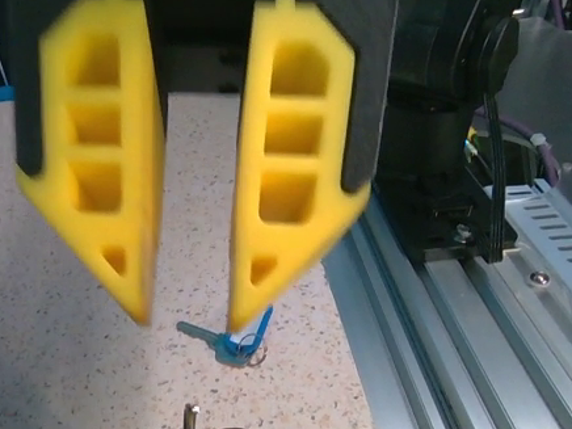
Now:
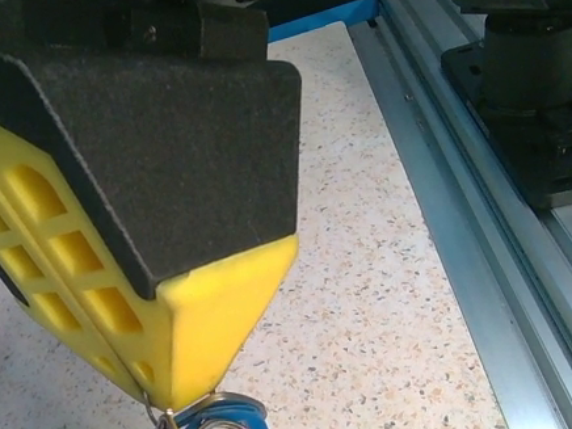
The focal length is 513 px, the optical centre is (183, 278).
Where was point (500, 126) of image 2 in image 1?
[387, 185]
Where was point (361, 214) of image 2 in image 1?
hidden
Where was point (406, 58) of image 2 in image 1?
hidden
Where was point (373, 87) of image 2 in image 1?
hidden
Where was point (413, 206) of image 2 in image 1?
hidden
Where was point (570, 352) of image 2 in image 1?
[434, 387]
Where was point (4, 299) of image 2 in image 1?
out of view
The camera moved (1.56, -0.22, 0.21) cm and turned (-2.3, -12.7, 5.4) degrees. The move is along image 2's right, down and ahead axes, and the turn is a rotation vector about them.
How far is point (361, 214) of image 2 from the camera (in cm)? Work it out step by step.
Same point in image 1: hidden, so can't triangulate
Depth ≈ 33.6 cm
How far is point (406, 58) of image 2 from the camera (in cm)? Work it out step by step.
Same point in image 1: hidden, so can't triangulate
Depth ≈ 45.7 cm
